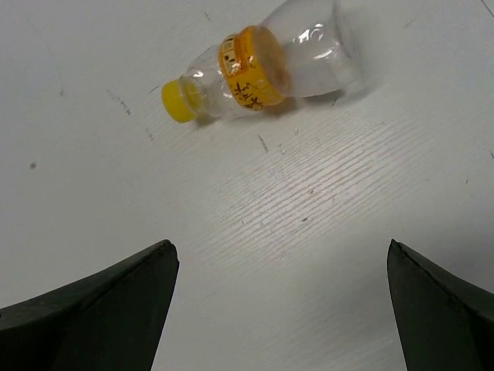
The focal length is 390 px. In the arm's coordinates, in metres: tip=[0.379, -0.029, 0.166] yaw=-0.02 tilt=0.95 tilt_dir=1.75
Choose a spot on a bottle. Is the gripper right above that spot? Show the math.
Bottle: pixel (299, 54)
Where the gripper would land: (342, 236)
Gap right in the picture: about -0.023 m
Gap up in the picture: about 0.124 m
Picture right, in the arm's axes = (cos(yaw), sin(yaw)) = (cos(-0.02), sin(-0.02)) = (1.000, -0.020)
Picture up, in the arm's axes = (-sin(yaw), cos(yaw)) = (0.020, 1.000)
Move = gap right * picture right + gap up * picture up = -0.023 * (1.000, -0.020) + 0.124 * (0.020, 1.000) = (-0.021, 0.124) m
Target = tip + move = (0.379, -0.029) + (-0.021, 0.124) = (0.358, 0.095) m
Distance to move = sqrt((-0.021)^2 + 0.124^2) = 0.126 m
Lined up (within 0.02 m)? 0.126 >= 0.02, so no
